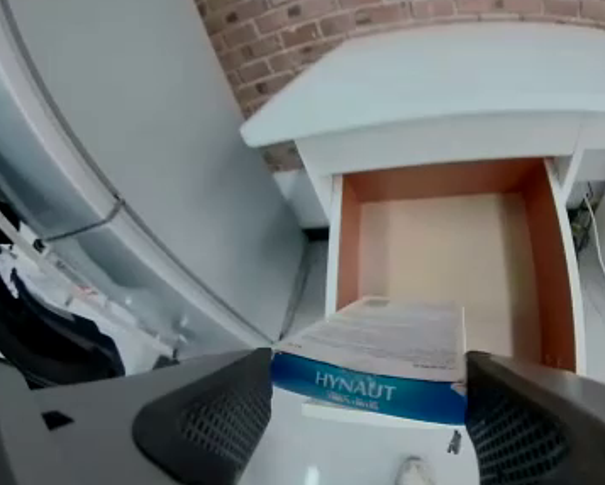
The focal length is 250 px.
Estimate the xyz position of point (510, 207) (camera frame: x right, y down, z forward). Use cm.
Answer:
(34.2, -5.4, 32.8)

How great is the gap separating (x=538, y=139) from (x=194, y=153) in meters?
0.671

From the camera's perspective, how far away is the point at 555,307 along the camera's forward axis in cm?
22.1

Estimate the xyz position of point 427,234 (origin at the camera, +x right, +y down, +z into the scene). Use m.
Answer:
(0.202, -0.010, 0.379)

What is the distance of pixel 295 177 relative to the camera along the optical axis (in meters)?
1.004

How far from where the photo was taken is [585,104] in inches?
4.03

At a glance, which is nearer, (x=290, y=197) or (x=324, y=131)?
(x=324, y=131)

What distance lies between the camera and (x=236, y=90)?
31.21 inches

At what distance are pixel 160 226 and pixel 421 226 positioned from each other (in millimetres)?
506

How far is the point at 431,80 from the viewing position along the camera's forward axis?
190 millimetres

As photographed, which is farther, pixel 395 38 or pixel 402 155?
pixel 395 38

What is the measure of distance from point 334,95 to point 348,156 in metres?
0.066

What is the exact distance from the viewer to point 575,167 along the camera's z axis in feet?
0.578

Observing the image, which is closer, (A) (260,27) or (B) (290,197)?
(A) (260,27)

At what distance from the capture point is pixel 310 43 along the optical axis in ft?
2.015

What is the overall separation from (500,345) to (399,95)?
362 mm

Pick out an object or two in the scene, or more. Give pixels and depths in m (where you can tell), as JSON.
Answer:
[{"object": "box", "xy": [373, 358]}, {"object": "drawer", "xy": [448, 251], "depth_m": 0.357}]

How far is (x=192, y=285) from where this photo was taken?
0.595 meters
